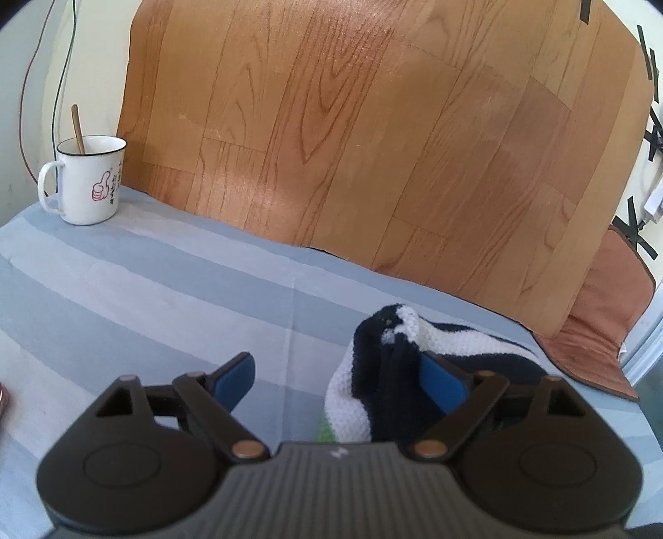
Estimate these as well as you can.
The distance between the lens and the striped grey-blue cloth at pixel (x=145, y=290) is 22.6 cm.
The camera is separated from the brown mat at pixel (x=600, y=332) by 45.9 cm.
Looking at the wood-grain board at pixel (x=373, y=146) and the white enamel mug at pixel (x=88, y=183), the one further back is the wood-grain board.
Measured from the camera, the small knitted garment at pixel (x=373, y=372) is 13.8 cm away.
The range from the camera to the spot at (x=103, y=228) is 26.2 cm.
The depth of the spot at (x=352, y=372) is 14.3 cm.
